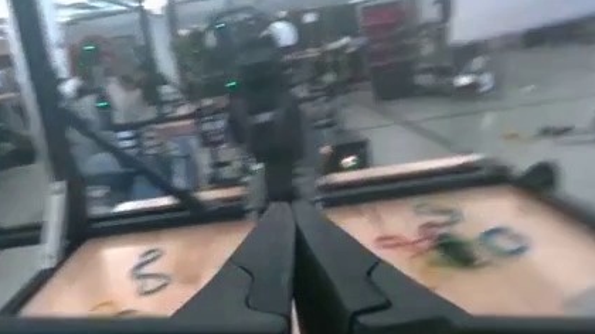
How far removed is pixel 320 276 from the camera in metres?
0.080

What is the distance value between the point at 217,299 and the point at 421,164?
88.0cm

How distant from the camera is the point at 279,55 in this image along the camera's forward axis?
2.011ft

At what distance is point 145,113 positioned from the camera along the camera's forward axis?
2.082 m

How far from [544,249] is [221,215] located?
1.528 ft

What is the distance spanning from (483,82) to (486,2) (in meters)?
4.823

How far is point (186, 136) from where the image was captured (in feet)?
6.787

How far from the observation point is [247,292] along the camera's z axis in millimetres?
66

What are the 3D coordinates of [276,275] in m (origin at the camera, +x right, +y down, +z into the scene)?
(-0.003, 0.017, 0.072)

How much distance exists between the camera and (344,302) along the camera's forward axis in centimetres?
6.8

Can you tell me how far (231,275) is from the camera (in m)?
0.071

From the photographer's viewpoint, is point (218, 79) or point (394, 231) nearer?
point (218, 79)

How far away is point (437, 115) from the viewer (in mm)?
4452

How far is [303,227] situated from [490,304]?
0.442 m

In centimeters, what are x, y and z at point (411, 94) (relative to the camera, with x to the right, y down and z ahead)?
(106.5, -69.5, 450.4)

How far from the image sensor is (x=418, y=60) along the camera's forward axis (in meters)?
4.404

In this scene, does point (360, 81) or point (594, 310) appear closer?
point (594, 310)

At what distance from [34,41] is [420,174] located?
688mm

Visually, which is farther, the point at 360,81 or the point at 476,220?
the point at 360,81

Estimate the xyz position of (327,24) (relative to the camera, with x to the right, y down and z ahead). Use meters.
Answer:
(0.261, -1.269, 4.133)

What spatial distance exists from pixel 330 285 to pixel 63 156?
771 millimetres

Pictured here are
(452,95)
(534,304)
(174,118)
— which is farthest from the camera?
(452,95)

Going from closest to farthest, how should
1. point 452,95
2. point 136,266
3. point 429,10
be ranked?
point 136,266 → point 429,10 → point 452,95
